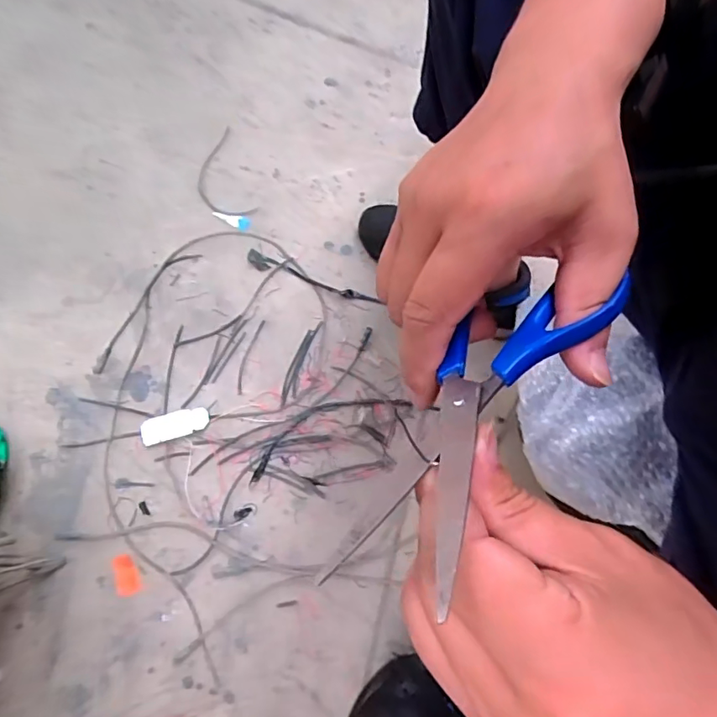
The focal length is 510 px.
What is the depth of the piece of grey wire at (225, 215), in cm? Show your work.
Opposite edges: (216, 144), (245, 230)
True size: about 14.4 cm
Apparent size = sqrt((245 - 216)^2 + (230 - 144)^2) = 91 px
Distance from the camera = focal length * true size / apparent size = 510 * 14.4 / 91 = 80.7 cm
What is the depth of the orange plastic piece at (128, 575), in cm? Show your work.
Opposite edges: (123, 554), (130, 596)
True size: about 5.5 cm
Apparent size = sqrt((130 - 123)^2 + (596 - 554)^2) = 43 px
Distance from the camera = focal length * true size / apparent size = 510 * 5.5 / 43 = 65.2 cm
